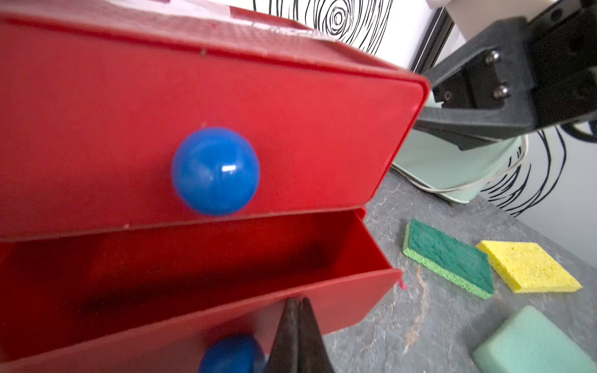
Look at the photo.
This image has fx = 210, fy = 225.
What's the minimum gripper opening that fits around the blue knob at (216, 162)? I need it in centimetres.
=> 2.8 centimetres
